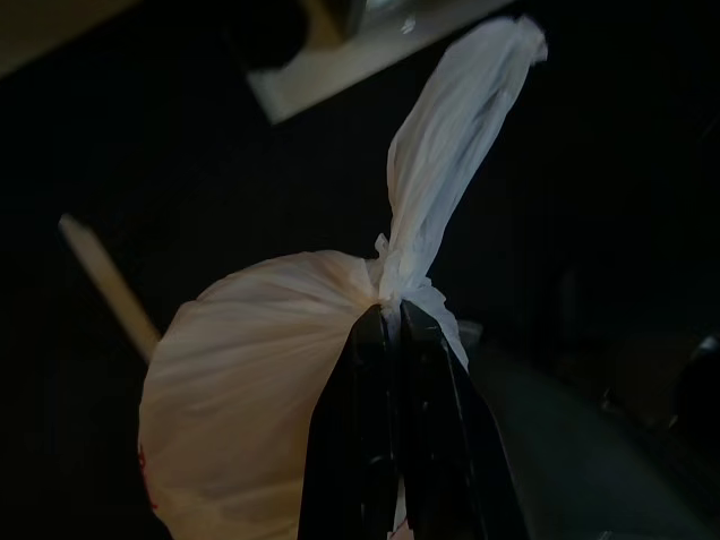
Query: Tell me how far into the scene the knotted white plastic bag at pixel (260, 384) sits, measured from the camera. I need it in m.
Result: 0.118 metres
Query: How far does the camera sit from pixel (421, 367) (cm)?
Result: 7.8 centimetres
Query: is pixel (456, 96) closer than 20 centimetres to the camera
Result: Yes
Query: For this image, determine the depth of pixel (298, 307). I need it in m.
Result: 0.125 metres
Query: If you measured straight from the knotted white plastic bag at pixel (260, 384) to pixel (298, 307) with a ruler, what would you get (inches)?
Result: 0.9 inches
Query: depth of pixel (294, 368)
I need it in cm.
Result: 11.7 centimetres
